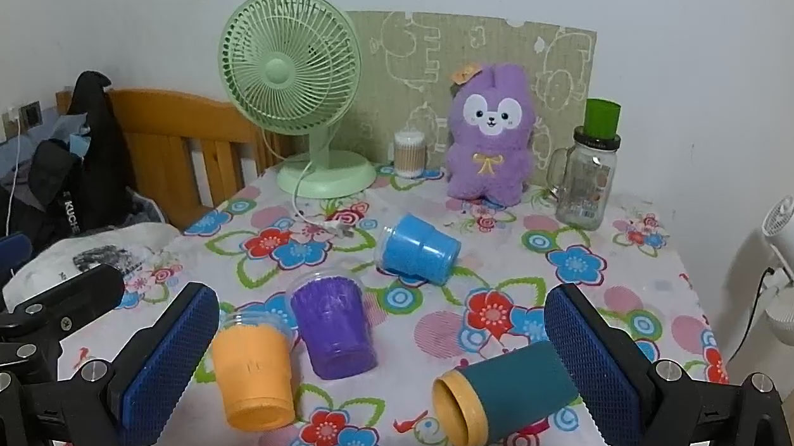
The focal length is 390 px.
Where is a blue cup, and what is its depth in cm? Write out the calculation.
Location: (420, 248)
Edge pixels: (384, 238), (453, 266)
Apparent span = √((453 − 384)² + (266 − 238)²) = 74 px
True span ≈ 8.0 cm
Depth = focal length × true span ÷ apparent span = 390 × 8.0 ÷ 74 = 42.2 cm
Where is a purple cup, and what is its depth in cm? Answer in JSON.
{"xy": [335, 328], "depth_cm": 29.9}
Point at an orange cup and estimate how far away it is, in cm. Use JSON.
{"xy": [252, 375], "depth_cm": 24.7}
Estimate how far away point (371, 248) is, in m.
0.497
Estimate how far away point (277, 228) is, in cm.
53.9
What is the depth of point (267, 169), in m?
0.721
